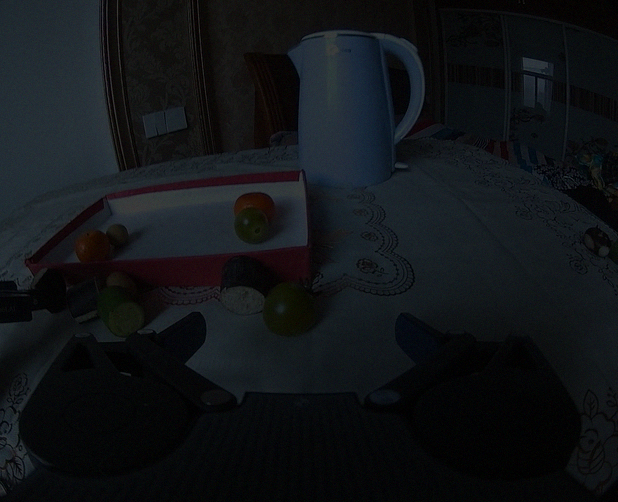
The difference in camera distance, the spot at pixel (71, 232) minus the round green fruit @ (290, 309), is 13.5 cm.
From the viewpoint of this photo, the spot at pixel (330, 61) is 33.4 cm away.
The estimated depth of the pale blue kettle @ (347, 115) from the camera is 36.8 cm.
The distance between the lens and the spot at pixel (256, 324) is 18.9 cm.
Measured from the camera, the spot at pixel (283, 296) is 16.9 cm away.
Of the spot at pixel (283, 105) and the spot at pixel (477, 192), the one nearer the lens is the spot at pixel (477, 192).
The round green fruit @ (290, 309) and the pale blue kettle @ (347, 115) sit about 30.4 cm from each other.
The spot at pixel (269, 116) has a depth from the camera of 117.2 cm.
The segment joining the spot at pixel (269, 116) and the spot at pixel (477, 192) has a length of 102.2 cm.
